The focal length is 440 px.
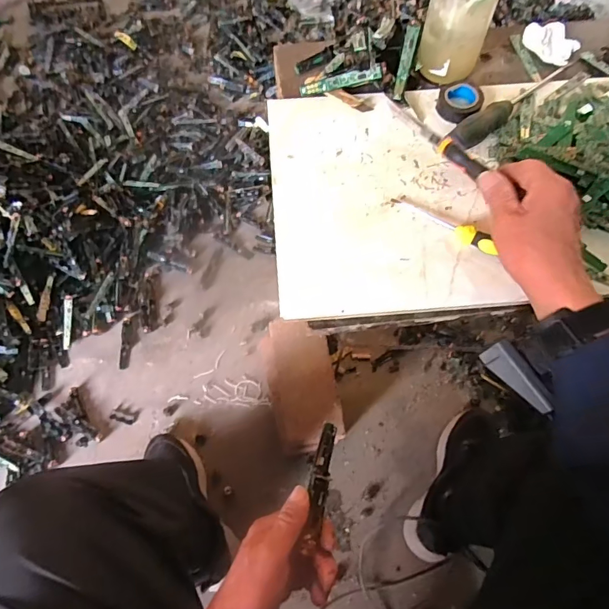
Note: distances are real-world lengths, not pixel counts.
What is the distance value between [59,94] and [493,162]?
1062 mm

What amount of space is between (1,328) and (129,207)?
0.328 metres

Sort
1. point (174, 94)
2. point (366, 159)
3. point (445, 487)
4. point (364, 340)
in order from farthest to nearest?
1. point (174, 94)
2. point (364, 340)
3. point (445, 487)
4. point (366, 159)

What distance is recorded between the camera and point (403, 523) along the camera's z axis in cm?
72.4

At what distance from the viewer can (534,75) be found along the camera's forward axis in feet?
1.807

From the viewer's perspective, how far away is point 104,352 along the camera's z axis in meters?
0.858

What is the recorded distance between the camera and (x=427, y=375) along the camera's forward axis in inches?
32.82

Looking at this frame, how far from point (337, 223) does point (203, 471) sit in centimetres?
51.2

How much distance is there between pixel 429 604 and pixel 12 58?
1503mm

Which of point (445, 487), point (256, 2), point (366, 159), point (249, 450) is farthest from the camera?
point (256, 2)

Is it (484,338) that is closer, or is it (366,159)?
(366,159)

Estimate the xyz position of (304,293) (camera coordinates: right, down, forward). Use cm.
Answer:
(0.0, -1.1, 42.3)

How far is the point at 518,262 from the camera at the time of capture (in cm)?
35.2

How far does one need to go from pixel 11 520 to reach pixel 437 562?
623mm

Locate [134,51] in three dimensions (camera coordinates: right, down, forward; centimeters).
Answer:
(-43.5, -64.7, 111.9)

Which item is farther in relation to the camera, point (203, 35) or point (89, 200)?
point (203, 35)

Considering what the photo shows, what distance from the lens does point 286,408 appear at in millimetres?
728

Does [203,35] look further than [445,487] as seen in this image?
Yes

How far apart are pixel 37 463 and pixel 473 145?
84.0 centimetres

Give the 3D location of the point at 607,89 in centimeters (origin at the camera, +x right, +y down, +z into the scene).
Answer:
(34.8, -24.8, 50.4)

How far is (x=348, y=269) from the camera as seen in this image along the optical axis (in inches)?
17.13

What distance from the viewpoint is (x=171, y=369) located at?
846 millimetres

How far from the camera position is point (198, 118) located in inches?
40.83
